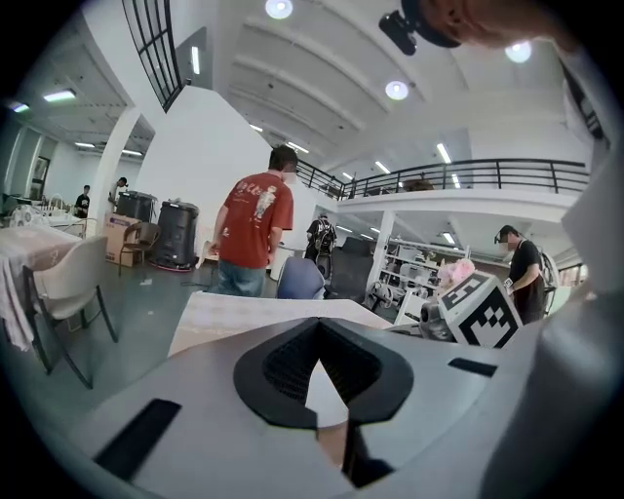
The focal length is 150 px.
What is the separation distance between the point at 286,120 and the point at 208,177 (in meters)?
5.132

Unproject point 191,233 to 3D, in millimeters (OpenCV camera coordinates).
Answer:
(-1858, -217, 1846)

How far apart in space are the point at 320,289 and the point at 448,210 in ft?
10.278

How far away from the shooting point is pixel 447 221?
3.078m

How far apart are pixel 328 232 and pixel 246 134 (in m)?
2.548

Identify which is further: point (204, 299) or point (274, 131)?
point (274, 131)

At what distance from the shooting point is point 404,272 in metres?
3.160

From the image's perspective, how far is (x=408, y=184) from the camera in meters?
3.656

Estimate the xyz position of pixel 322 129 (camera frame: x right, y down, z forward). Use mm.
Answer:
(325, -5053, 5265)

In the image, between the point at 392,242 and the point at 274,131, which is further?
the point at 274,131

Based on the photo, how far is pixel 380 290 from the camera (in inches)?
120.29

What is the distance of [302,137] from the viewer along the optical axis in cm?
603.2

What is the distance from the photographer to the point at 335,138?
18.687 feet

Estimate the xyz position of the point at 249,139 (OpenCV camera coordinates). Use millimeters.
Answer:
(-1301, -2152, 2404)

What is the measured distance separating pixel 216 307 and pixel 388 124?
6.577 meters

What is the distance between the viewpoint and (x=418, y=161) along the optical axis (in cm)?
484.1

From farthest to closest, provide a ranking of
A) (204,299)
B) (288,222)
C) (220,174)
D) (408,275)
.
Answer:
(408,275) → (220,174) → (288,222) → (204,299)

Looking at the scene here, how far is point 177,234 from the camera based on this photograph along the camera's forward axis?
1.632 metres

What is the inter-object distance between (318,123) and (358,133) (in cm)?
169.8

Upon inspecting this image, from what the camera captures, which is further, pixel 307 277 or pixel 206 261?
pixel 206 261

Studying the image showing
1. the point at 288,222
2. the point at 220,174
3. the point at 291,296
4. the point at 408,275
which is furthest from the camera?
the point at 408,275

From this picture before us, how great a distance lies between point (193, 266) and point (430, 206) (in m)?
4.806

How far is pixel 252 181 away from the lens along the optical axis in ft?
2.675
